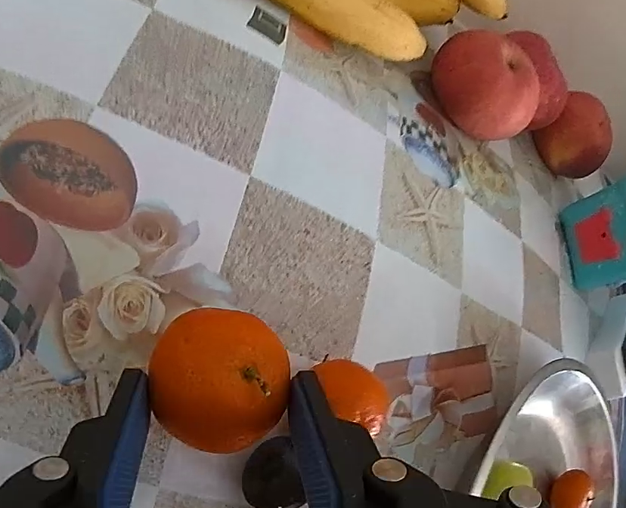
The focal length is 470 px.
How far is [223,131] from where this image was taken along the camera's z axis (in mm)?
182

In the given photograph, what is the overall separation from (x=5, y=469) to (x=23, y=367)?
0.034 metres

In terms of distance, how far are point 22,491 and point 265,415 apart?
6.4 cm

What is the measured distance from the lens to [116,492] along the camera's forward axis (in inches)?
2.93

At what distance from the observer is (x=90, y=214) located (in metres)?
0.144

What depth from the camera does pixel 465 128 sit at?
28.2 centimetres

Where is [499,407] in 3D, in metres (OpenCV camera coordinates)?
(0.111, 0.086, 0.245)

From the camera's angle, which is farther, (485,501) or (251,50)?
(251,50)

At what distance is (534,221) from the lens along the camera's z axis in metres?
0.324

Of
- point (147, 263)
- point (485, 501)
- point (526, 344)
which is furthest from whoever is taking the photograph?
point (526, 344)

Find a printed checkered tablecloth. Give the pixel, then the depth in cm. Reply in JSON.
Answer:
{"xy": [129, 29], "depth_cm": 17.0}

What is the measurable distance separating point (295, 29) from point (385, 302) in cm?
14.9

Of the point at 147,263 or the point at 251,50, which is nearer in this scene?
the point at 147,263

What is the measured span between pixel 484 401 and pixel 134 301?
0.634 ft

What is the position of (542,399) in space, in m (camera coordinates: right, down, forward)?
(0.147, 0.087, 0.255)

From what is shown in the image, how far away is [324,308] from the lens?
7.44 inches

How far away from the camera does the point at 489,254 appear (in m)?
0.270

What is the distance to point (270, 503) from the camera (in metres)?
0.139
